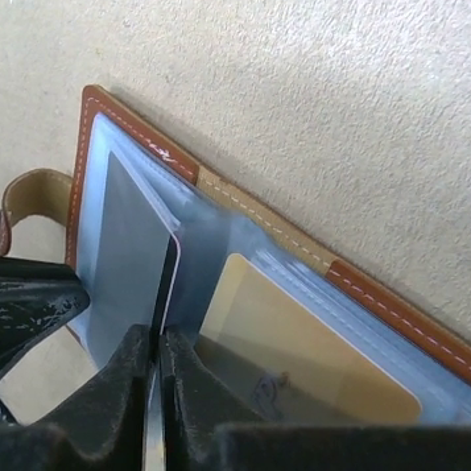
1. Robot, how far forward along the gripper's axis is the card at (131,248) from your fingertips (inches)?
Moving straight along its axis, the tool tip reaches the level of the card at (131,248) after 1.0 inches.
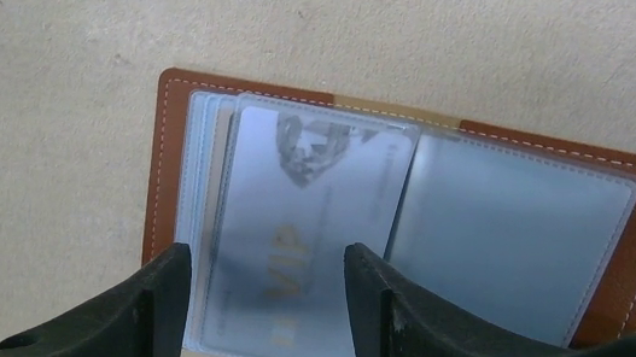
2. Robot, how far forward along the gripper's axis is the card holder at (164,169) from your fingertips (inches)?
Moving straight along its axis, the tool tip reaches the level of the card holder at (164,169) after 1.3 inches.
